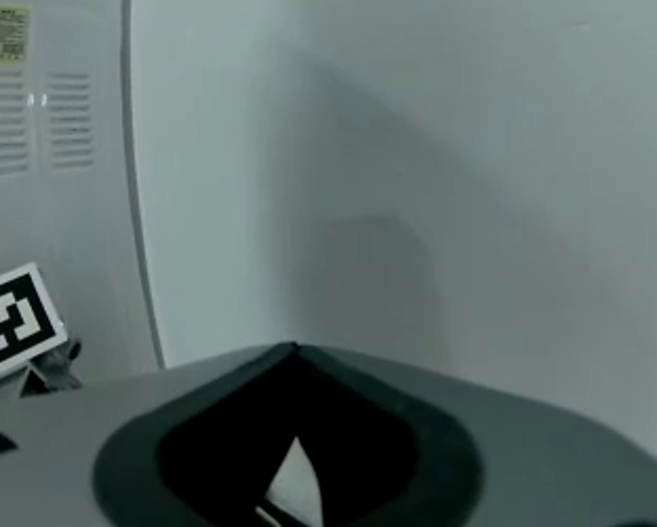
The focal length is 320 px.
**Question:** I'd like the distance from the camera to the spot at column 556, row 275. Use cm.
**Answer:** 13.4

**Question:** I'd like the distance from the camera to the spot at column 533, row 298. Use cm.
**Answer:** 14.4

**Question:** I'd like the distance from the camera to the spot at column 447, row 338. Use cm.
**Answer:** 17.8

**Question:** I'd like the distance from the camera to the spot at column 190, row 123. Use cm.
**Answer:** 26.5

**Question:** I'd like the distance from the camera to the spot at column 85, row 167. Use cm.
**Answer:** 32.0

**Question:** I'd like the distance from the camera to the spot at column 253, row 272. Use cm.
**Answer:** 26.5

